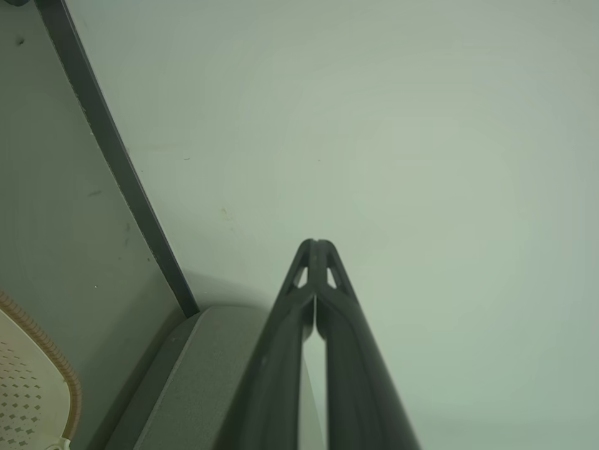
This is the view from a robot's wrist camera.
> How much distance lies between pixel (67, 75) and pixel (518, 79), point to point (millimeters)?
739 millimetres.
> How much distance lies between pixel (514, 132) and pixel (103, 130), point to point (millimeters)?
725 millimetres.
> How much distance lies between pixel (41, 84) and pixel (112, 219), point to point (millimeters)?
266 millimetres.
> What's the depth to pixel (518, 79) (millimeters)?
451 millimetres.
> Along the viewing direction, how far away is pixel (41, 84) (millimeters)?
513 millimetres.
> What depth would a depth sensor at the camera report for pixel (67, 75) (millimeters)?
530 millimetres.
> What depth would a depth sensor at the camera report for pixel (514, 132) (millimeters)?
487 millimetres.
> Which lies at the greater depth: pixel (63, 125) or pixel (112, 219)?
Pixel (112, 219).
